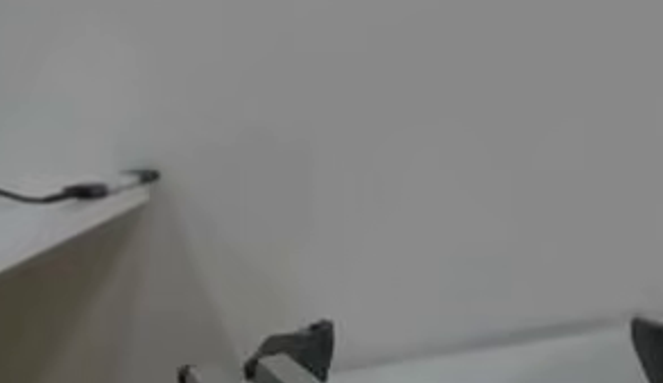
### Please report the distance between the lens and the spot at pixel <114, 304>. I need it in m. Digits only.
0.777

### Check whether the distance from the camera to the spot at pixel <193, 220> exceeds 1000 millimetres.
no

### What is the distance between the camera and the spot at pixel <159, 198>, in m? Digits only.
0.740

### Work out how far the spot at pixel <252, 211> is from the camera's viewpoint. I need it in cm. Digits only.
71.8

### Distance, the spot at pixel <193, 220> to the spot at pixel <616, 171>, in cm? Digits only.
39.6

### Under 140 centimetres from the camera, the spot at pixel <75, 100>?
yes

